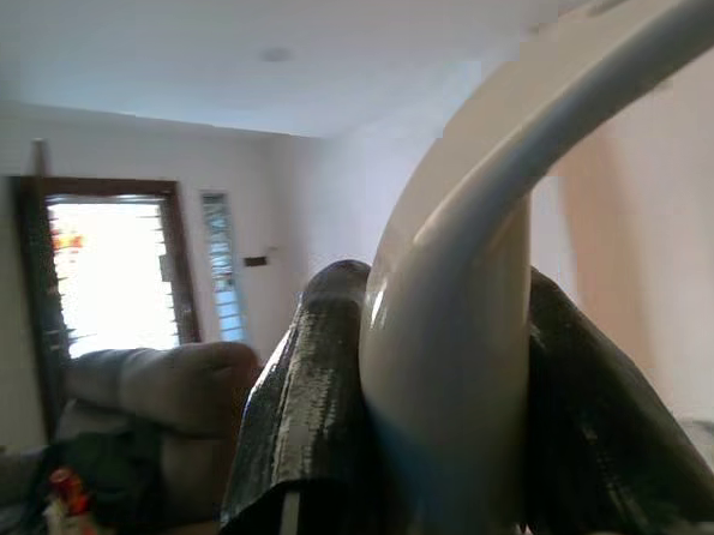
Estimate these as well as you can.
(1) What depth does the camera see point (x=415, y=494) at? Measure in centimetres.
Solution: 6.1 centimetres
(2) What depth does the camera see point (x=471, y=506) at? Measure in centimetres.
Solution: 6.1 centimetres
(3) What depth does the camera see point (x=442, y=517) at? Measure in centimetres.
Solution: 6.1 centimetres
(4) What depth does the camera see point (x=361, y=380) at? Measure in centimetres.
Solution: 6.1 centimetres
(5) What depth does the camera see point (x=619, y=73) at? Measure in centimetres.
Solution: 6.4 centimetres
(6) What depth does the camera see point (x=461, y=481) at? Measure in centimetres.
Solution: 6.0 centimetres
